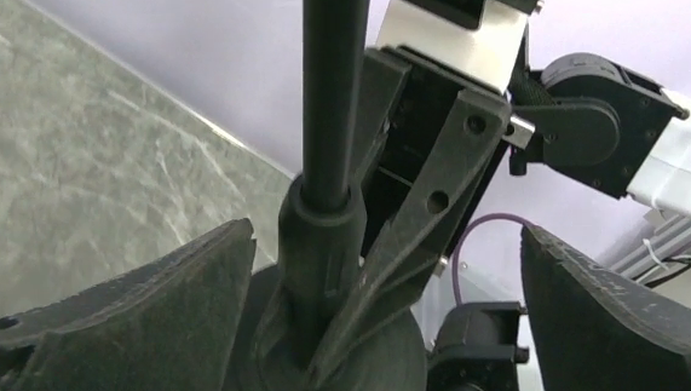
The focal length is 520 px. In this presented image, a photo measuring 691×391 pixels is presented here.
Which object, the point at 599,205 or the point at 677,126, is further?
the point at 599,205

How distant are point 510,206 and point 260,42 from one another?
1.175ft

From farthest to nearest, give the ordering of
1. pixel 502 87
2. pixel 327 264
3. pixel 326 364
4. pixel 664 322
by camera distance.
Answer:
pixel 502 87
pixel 326 364
pixel 327 264
pixel 664 322

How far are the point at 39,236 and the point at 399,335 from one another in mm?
276

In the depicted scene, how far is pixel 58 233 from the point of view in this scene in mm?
393

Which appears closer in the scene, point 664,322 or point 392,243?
point 664,322

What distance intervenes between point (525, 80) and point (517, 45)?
61 mm

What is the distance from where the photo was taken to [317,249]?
5.58 inches

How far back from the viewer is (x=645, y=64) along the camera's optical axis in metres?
0.52

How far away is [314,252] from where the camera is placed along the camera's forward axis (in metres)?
0.14

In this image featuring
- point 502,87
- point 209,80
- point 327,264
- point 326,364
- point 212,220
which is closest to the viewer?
point 327,264

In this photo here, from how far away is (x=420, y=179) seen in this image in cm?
20.1

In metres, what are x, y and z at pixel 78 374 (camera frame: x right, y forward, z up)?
(-0.036, 0.075, -0.024)

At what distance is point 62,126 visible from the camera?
45.5 centimetres

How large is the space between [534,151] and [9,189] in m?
0.36

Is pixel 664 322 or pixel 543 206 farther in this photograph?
pixel 543 206

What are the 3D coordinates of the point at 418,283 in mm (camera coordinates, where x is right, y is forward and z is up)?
(33, 233, -39)

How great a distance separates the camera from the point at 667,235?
2.021 feet

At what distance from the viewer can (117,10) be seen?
1.875 ft

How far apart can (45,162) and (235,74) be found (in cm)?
22.9

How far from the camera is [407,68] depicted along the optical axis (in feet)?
0.66

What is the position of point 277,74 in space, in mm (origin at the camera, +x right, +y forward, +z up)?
(-74, 589, 135)
